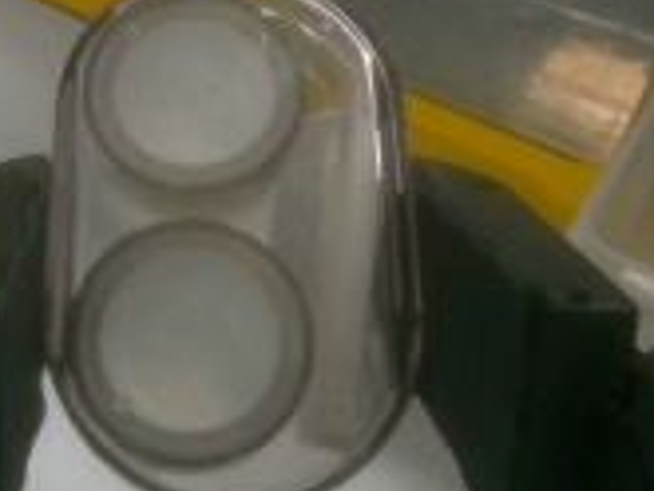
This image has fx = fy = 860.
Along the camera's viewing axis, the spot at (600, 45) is 0.23 m out.
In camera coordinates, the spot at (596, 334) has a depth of 0.07 m.
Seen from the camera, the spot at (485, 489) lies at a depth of 0.08 m.
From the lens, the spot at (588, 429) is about 0.08 m away.
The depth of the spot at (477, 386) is 0.08 m.
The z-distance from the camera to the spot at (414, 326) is 0.09 m.
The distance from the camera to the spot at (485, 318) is 0.08 m.
